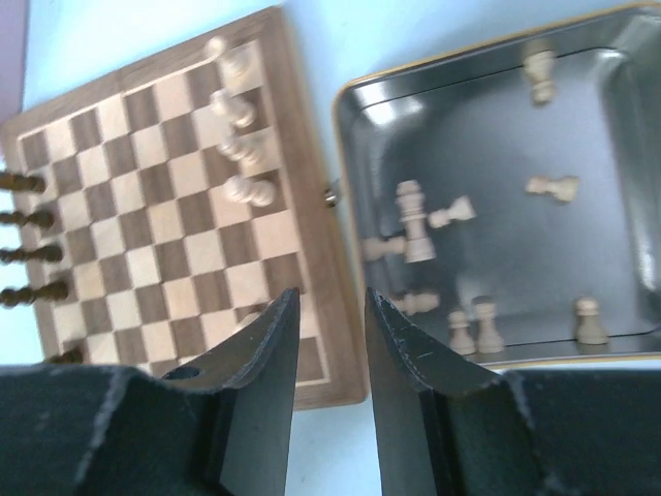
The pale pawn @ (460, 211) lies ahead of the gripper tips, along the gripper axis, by 11 centimeters.
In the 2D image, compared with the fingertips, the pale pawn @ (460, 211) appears higher.
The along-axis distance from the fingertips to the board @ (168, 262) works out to 11 centimeters.
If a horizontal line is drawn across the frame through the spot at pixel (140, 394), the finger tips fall above it.
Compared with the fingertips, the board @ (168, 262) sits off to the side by 13 centimeters left.
